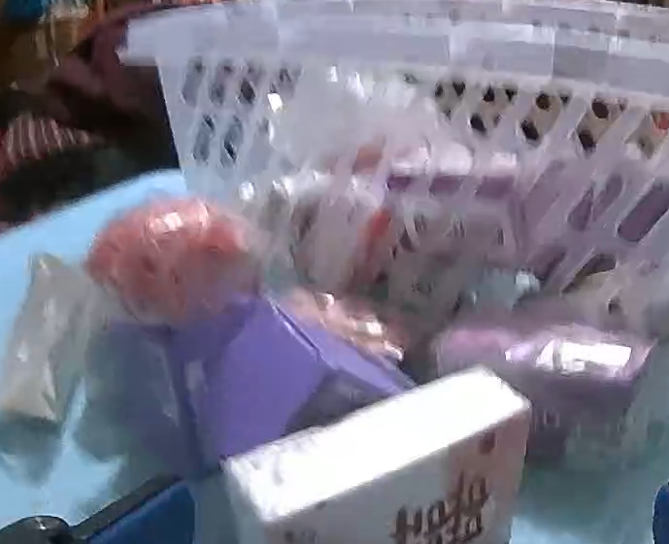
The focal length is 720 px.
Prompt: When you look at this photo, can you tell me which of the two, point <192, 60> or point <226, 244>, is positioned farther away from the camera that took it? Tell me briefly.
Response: The farther one is point <192, 60>.

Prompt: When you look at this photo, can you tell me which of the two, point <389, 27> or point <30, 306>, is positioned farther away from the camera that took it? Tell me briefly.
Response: The farther one is point <30, 306>.

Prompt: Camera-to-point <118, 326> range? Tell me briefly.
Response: Somewhere near 22.4 centimeters.

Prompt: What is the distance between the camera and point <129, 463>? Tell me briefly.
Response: Around 23.2 centimeters.

